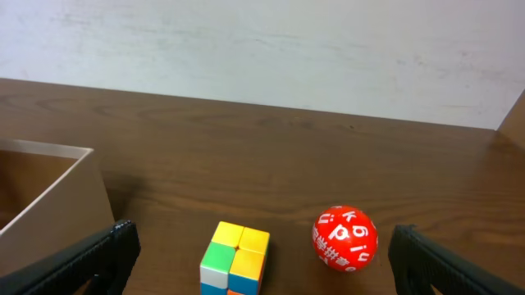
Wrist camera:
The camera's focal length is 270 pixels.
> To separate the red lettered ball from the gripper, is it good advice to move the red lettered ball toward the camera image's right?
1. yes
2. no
1. yes
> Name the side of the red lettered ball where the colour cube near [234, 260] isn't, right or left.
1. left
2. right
2. right
